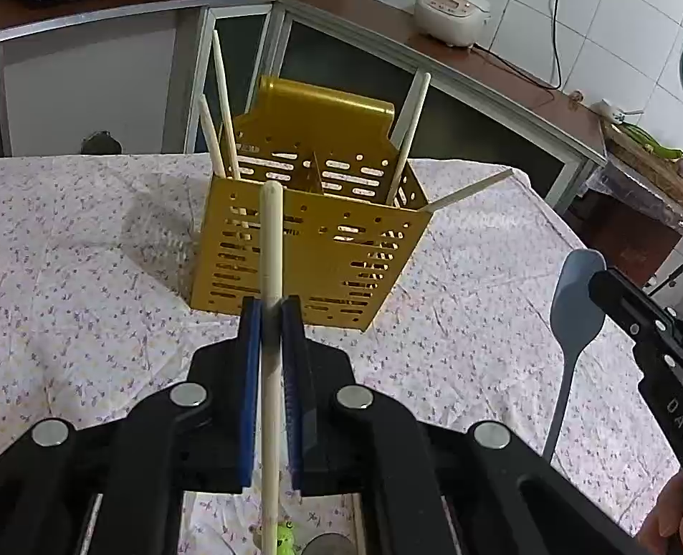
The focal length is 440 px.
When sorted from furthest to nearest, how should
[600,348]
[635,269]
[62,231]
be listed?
1. [635,269]
2. [600,348]
3. [62,231]

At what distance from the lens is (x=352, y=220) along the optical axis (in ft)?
0.953

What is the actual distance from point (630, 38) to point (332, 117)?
61.00 inches

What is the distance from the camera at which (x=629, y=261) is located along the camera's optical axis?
4.152 feet

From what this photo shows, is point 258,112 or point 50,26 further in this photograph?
point 50,26

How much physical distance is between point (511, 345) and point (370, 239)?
218 millimetres

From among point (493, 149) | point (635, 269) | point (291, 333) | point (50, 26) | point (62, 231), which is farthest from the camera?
point (635, 269)

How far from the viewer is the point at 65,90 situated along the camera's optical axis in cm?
81.7

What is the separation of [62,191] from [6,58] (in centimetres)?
58.9

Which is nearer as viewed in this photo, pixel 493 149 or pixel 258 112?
pixel 258 112

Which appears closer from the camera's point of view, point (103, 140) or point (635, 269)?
point (103, 140)

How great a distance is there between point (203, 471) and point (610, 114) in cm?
169.8

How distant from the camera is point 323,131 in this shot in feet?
1.047

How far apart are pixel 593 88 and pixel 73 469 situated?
1777 millimetres

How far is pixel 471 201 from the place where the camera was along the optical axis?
1.945ft

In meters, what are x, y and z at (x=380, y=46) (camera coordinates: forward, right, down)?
(1.132, 0.130, -0.641)

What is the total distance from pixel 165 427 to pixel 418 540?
4.4cm

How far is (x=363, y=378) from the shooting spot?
346 millimetres

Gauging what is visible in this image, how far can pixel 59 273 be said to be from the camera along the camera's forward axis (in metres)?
0.297

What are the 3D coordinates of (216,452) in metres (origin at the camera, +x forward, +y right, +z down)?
(0.068, -0.020, 0.030)

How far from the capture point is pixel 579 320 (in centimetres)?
22.3

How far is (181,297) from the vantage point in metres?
0.335

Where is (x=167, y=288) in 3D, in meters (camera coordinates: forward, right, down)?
(0.333, -0.137, 0.011)
